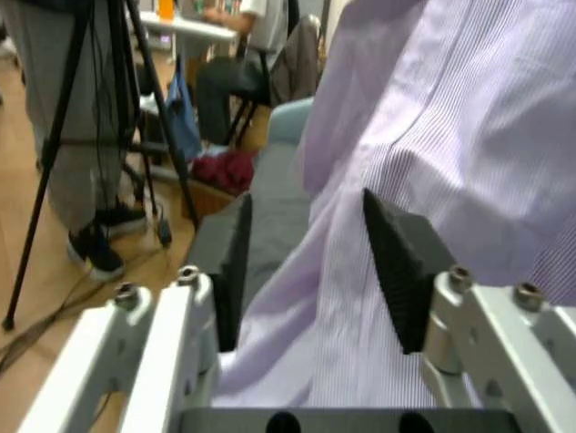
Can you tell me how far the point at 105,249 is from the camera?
1.177m

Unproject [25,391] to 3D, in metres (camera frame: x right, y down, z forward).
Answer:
(-0.779, 0.390, 0.854)

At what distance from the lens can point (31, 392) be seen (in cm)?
85.2

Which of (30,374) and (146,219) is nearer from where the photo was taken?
(30,374)

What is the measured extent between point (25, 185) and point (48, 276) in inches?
24.53

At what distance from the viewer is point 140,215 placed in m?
1.429

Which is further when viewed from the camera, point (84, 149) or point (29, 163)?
point (29, 163)

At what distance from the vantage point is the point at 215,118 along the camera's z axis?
1803 mm

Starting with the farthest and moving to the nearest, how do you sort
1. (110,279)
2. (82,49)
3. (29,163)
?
(29,163) > (110,279) > (82,49)

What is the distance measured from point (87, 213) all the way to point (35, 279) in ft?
0.936

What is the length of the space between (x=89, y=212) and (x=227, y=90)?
920mm

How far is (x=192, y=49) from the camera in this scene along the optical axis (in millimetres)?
1766

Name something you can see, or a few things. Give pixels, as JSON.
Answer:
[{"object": "tripod", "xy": [45, 179]}]

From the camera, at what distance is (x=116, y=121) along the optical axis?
100.1 cm

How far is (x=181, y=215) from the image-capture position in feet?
5.173

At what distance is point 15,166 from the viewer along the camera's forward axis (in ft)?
5.187

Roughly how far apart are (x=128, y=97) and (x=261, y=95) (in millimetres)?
864

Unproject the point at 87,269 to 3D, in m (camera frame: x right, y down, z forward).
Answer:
(-0.819, 0.162, 1.183)
